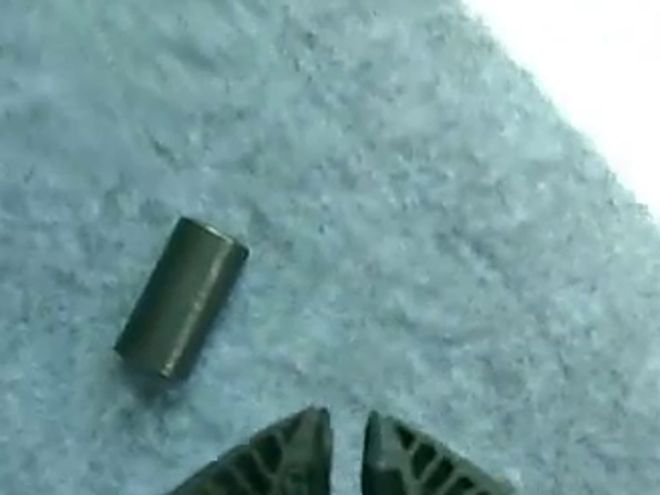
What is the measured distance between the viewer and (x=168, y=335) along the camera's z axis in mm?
203

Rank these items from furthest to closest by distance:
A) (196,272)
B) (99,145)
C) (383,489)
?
(99,145), (196,272), (383,489)

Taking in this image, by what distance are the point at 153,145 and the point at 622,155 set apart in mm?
115

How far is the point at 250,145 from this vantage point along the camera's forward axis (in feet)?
0.733

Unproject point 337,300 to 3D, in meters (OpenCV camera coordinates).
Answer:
(0.002, 0.013, 0.217)

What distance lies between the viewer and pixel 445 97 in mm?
224

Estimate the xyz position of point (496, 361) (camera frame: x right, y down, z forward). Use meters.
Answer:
(0.040, 0.027, 0.214)

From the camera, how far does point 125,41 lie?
22.8 cm

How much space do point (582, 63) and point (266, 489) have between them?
154 millimetres

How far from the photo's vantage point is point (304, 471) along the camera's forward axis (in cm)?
11.2

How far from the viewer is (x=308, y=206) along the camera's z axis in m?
0.221

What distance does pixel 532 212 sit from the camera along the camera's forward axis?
21.9cm

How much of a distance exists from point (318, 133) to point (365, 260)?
0.033 metres

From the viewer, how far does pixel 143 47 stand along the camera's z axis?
22.8 cm

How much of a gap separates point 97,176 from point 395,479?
5.37 inches

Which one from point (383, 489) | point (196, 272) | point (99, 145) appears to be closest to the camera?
point (383, 489)

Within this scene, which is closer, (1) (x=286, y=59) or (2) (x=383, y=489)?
(2) (x=383, y=489)

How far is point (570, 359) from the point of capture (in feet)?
0.700

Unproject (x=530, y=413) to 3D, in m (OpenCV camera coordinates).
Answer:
(0.047, 0.039, 0.212)

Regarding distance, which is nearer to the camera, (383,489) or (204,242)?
(383,489)

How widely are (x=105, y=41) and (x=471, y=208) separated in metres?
0.098

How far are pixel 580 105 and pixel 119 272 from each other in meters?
0.119

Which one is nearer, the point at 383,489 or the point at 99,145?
the point at 383,489
